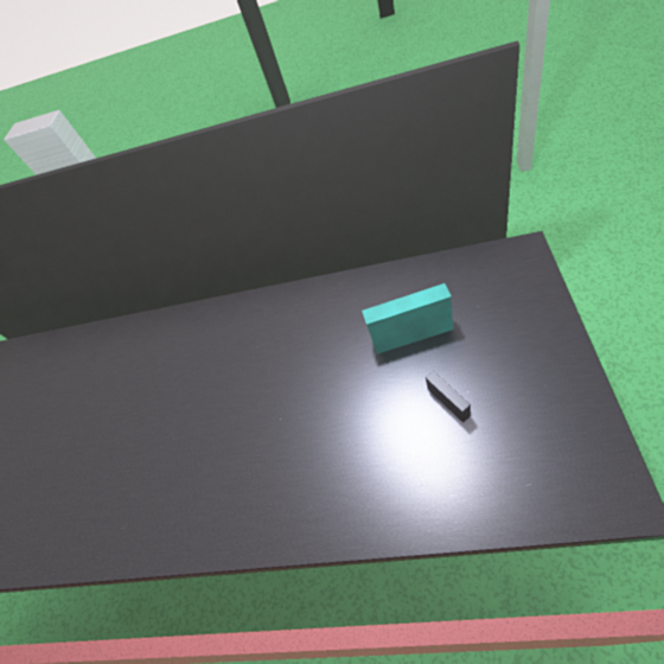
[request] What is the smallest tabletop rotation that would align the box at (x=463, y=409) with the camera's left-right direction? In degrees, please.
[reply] 54 degrees
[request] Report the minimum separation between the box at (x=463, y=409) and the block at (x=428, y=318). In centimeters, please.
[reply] 10.3 centimeters
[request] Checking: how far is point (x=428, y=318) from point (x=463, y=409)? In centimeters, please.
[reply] 19.3 centimeters
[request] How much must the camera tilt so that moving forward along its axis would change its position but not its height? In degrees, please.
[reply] 52 degrees
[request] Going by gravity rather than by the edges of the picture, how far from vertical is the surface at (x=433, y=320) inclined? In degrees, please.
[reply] 0 degrees
